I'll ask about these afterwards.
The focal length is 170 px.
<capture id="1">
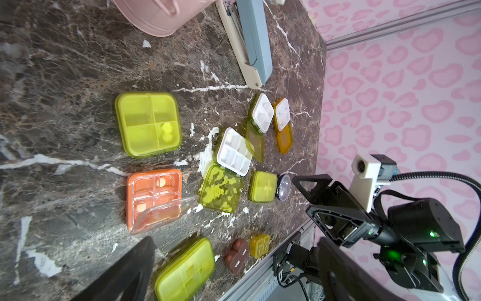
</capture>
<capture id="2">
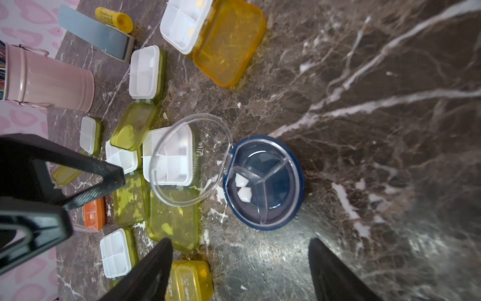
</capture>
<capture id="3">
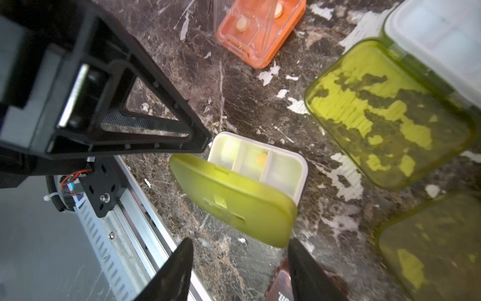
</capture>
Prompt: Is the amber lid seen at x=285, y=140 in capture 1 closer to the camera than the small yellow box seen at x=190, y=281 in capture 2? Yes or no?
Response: no

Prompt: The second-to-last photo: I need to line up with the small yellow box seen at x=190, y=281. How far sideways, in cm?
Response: left by 5.1 cm

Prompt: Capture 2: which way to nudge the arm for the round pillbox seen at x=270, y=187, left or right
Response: right

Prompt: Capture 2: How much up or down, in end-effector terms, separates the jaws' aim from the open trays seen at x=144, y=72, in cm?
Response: up by 7.4 cm

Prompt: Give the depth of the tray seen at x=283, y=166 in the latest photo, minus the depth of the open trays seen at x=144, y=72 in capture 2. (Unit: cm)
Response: -8.7 cm

